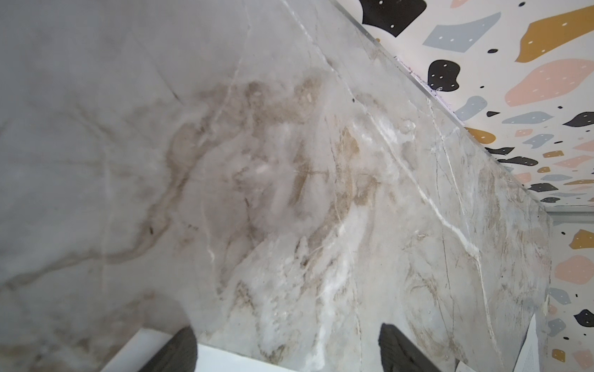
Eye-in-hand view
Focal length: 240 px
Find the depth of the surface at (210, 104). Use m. Roughly 0.104 metres.
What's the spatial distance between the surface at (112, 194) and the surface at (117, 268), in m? Roughly 0.024 metres.
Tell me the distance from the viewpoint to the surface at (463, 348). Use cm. Roughly 24.6 centimetres.
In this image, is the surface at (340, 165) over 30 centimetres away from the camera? No.
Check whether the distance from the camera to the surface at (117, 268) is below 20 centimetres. Yes.
